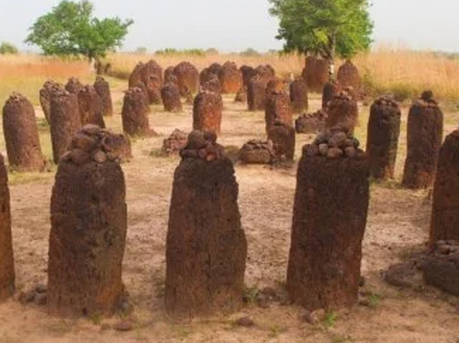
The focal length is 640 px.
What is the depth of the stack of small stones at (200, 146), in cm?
480.5
